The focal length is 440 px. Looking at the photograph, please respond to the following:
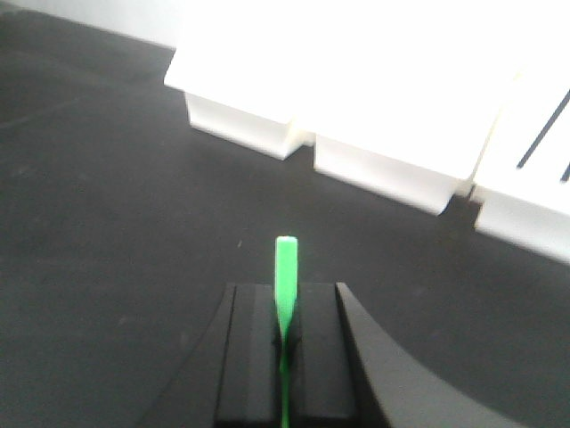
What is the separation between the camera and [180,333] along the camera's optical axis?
27.0cm

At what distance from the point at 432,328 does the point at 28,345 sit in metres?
0.24

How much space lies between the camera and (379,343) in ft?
0.29

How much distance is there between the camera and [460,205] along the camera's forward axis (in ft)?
1.32

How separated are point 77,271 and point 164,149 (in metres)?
0.18

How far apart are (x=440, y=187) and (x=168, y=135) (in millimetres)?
287

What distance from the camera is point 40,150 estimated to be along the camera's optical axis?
438mm

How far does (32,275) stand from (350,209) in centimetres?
24.8

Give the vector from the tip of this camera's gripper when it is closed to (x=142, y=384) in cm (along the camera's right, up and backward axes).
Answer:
(-7.7, -7.0, -12.0)

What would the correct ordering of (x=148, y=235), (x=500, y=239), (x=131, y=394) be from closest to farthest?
(x=131, y=394)
(x=148, y=235)
(x=500, y=239)

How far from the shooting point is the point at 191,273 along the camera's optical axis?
312mm

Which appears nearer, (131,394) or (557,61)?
(131,394)

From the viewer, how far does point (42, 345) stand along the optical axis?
0.840 ft

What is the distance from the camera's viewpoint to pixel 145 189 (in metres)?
0.40

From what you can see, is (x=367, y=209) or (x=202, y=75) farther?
(x=202, y=75)

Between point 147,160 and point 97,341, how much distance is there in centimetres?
21.7

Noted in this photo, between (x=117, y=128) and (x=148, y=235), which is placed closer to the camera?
(x=148, y=235)

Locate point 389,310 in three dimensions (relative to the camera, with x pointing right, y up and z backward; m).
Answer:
(0.070, -0.074, -0.296)

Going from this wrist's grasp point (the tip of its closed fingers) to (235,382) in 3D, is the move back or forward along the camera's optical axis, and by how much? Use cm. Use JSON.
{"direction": "back", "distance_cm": 3.7}

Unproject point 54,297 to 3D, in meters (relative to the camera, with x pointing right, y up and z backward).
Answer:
(-0.148, -0.063, -0.286)

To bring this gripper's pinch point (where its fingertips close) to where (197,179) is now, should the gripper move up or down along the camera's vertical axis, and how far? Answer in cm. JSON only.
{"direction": "up", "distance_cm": 4.9}

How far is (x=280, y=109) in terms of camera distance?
0.41 m

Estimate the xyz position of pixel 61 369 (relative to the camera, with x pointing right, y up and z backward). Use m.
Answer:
(-0.123, -0.094, -0.244)

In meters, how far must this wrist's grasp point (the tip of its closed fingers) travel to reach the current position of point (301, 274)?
0.20

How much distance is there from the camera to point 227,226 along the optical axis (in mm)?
358

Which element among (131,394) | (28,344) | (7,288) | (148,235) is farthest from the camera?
(148,235)

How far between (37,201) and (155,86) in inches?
10.89
